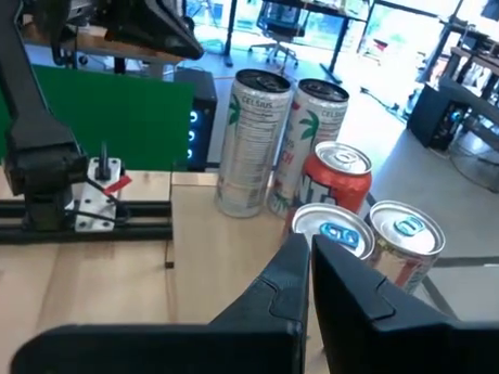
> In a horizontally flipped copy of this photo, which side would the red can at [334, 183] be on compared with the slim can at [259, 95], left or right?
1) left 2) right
1)
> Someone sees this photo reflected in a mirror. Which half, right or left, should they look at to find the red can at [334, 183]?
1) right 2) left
2)
